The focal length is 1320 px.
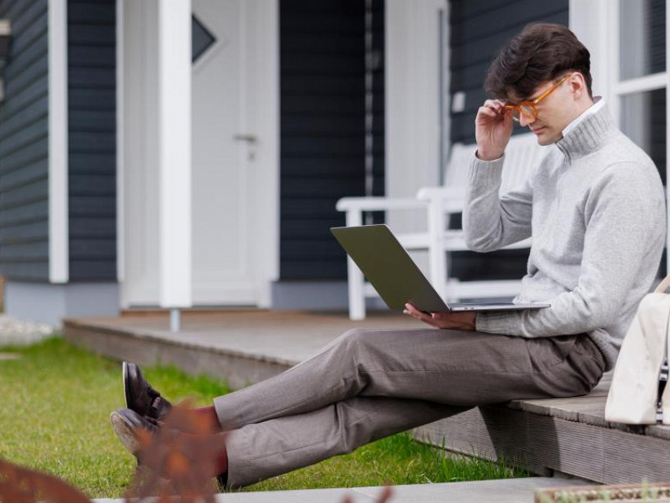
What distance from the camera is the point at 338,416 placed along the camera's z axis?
3.01 metres

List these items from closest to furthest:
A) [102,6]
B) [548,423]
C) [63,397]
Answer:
[548,423]
[63,397]
[102,6]

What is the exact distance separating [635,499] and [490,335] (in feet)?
2.28

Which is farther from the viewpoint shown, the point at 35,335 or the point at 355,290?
the point at 35,335

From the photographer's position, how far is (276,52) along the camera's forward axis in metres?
8.27

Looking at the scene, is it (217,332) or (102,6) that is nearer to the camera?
(217,332)

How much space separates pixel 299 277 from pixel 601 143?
17.8ft

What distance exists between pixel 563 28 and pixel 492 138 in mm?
335

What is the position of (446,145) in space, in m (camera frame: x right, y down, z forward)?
(0.64, -0.61, 7.59)

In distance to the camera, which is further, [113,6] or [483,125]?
[113,6]

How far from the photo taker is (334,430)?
2.99 metres

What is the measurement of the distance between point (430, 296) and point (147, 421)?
675mm

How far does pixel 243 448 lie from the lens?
2.92m

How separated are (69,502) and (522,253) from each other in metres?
4.99

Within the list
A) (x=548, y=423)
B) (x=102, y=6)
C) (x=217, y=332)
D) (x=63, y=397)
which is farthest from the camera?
(x=102, y=6)

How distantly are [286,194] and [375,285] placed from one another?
526 centimetres

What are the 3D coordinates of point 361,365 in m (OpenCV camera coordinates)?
(0.06, 0.26, 2.96)

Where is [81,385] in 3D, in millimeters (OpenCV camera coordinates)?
(-1093, 577, 5704)

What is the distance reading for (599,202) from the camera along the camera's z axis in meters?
2.85

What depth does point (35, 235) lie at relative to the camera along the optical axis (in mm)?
8968

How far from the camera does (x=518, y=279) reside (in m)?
6.66

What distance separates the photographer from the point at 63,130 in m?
8.08

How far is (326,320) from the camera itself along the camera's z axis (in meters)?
6.81
